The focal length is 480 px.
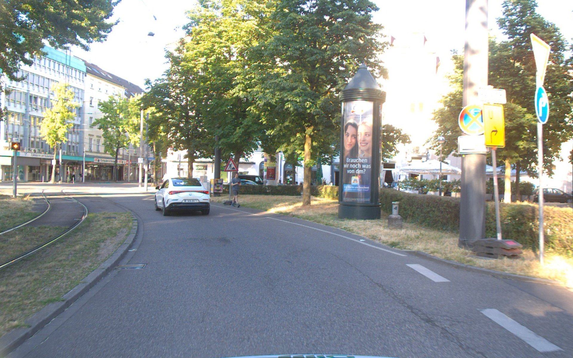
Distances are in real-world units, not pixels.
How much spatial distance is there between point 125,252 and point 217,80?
22009 mm

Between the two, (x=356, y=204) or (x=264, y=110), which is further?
(x=264, y=110)

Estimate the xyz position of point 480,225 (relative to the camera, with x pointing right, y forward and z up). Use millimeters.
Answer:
(4553, 11557, -1140)

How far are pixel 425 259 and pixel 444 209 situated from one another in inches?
173

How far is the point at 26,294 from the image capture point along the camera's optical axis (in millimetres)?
6213

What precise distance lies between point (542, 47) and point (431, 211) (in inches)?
266

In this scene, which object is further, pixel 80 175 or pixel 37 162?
pixel 80 175

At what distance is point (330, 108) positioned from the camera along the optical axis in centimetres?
1981

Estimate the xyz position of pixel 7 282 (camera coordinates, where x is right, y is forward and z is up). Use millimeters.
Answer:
(-4077, 6920, -1462)

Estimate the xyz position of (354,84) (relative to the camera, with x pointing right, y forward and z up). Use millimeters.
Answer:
(2240, 17093, 3092)

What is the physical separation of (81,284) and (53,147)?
76.5m

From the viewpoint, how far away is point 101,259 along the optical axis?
8889mm

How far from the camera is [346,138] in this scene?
56.4 feet

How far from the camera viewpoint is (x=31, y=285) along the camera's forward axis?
6.80 m

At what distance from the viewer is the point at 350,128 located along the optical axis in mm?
17068

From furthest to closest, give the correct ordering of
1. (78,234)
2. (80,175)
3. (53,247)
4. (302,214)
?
(80,175)
(302,214)
(78,234)
(53,247)

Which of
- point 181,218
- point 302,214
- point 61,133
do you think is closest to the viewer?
point 181,218

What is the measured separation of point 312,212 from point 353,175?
287 cm

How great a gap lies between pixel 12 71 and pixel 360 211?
2113cm

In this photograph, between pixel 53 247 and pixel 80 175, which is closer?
pixel 53 247

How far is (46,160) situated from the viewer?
243ft

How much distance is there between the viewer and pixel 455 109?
23293 mm

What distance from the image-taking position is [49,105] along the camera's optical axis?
73.7 m
